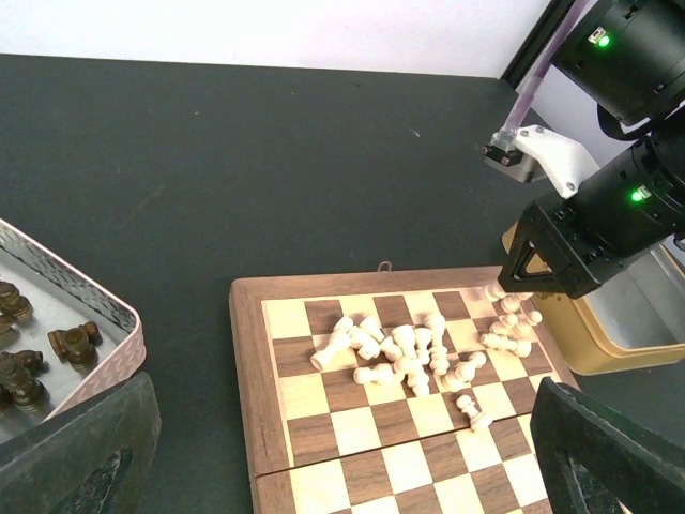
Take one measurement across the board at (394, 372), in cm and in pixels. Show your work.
Real size ≈ 14.2 cm
Edge pixels: (366, 273), (415, 442)
Apparent size = √((415 − 366)² + (442 − 273)²) = 176 px
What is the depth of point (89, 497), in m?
0.08
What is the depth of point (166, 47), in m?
0.52
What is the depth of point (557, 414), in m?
0.08
